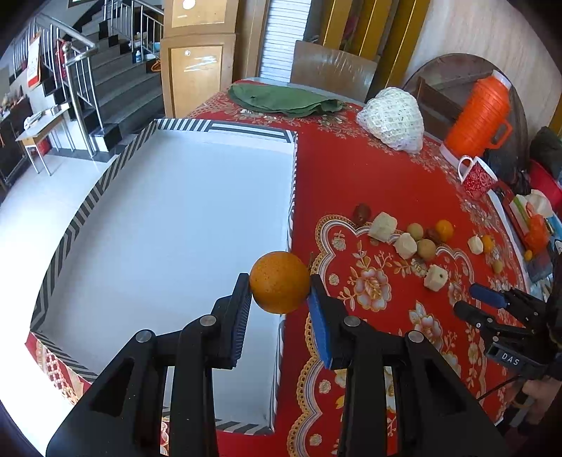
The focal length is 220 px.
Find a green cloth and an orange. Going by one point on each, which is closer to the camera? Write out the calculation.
Green cloth: pixel (291, 102), depth ≈ 39.2 cm
Orange: pixel (280, 280), depth ≈ 10.1 cm
Comparison: 10.1 < 39.2
Closer to the camera: orange
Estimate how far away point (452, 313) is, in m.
0.192
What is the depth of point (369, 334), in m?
0.070
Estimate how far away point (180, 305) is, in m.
0.160
